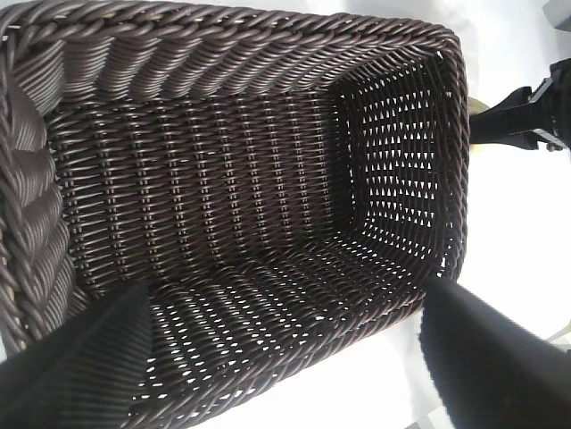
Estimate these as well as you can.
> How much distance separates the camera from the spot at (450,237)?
I'd estimate 12.0 in.
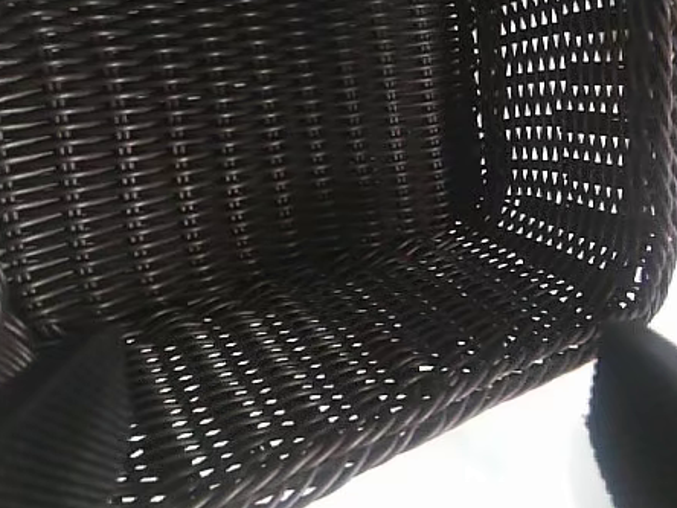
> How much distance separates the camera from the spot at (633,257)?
I'd estimate 11.7 in.
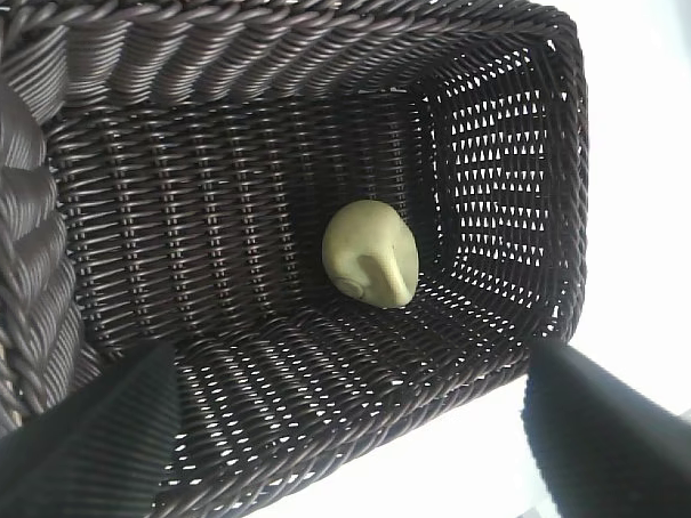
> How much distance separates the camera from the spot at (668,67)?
I'd estimate 21.8 in.
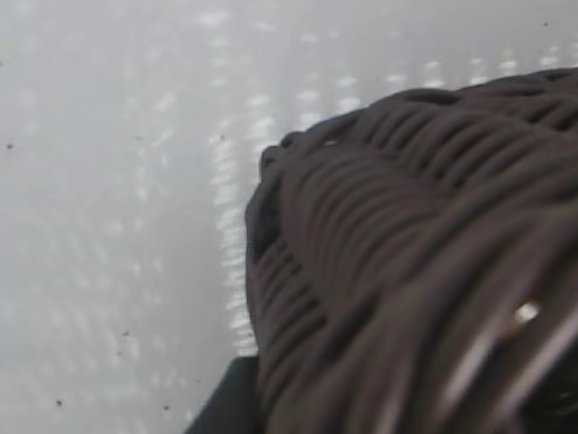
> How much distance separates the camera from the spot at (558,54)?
I'd estimate 7.5 in.
